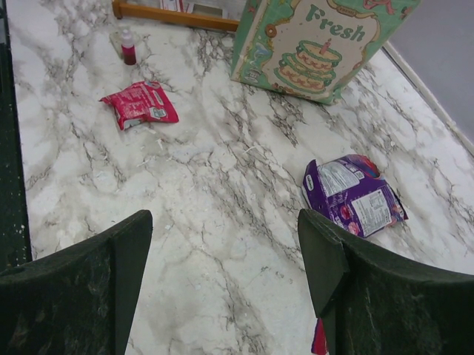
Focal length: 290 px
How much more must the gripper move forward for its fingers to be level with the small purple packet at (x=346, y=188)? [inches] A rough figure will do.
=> 6 in
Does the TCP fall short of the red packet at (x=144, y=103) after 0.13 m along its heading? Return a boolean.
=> true
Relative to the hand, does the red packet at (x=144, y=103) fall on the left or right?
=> left
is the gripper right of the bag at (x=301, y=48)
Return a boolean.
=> false
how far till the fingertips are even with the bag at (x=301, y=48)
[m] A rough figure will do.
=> 0.33 m
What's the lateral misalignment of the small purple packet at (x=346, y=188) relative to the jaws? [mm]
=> right by 153 mm
